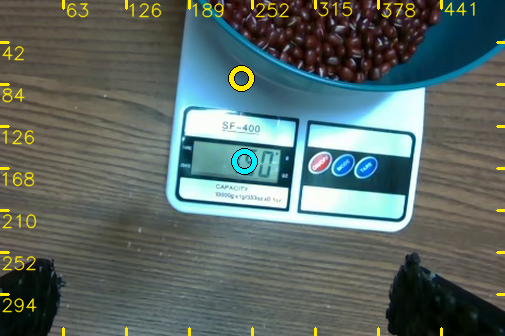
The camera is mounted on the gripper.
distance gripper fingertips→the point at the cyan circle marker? Looks like 0.120 m.
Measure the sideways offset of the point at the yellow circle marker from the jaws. Just about 0.006 m to the right.
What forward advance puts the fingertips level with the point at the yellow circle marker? Estimated 0.137 m.
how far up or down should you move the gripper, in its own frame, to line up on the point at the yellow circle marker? Approximately 0.021 m up.
